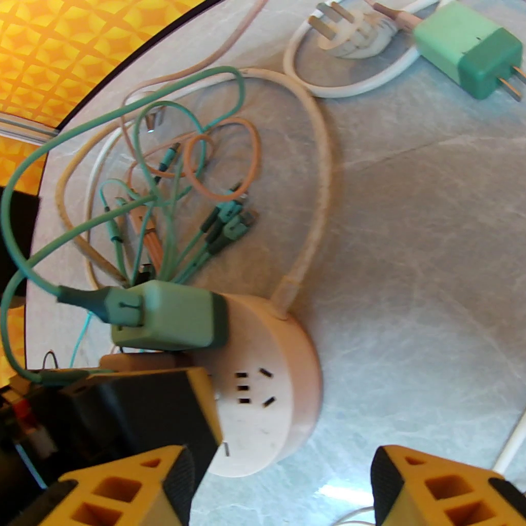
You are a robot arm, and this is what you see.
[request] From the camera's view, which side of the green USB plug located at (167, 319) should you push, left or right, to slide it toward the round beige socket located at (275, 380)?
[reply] left
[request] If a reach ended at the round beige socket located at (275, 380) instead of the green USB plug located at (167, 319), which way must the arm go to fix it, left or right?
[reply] left
